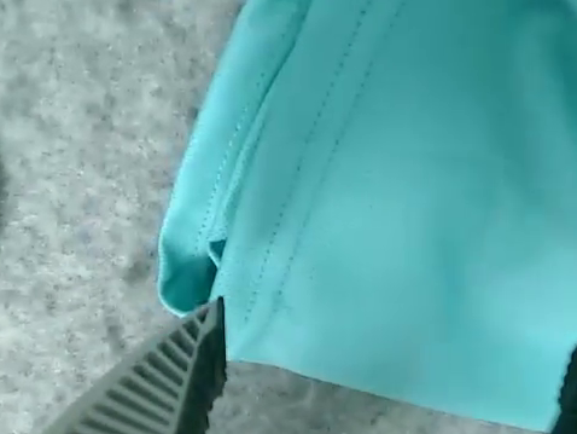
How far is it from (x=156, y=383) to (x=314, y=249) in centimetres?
8.0

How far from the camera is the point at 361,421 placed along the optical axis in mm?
205

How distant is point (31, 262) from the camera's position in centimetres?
16.6

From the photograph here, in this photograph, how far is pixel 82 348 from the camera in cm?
18.2

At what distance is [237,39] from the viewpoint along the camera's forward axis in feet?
0.439

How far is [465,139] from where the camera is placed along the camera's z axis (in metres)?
0.149

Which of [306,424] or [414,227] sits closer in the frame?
[414,227]

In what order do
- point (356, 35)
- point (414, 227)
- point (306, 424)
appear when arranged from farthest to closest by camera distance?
point (306, 424) > point (414, 227) > point (356, 35)

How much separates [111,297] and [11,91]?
0.068 m

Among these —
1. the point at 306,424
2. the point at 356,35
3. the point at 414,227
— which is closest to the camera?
the point at 356,35

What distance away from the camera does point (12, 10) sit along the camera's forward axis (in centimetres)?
13.1

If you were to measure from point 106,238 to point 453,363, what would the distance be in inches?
4.81

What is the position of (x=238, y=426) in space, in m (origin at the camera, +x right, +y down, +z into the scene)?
(-0.019, 0.079, 0.205)

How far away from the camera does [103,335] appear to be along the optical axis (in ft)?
0.590

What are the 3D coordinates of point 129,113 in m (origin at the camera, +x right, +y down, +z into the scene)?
(-0.042, -0.028, 0.144)

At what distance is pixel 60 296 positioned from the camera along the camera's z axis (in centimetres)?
17.2

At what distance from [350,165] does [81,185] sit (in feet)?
0.251

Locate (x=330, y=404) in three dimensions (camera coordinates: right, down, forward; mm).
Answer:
(15, 69, 200)

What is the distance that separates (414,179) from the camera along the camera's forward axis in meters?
0.155

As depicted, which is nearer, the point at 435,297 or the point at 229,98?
the point at 229,98

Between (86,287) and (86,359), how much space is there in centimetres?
3.0

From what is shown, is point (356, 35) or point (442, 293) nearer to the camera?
point (356, 35)

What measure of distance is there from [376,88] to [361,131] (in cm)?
1.2
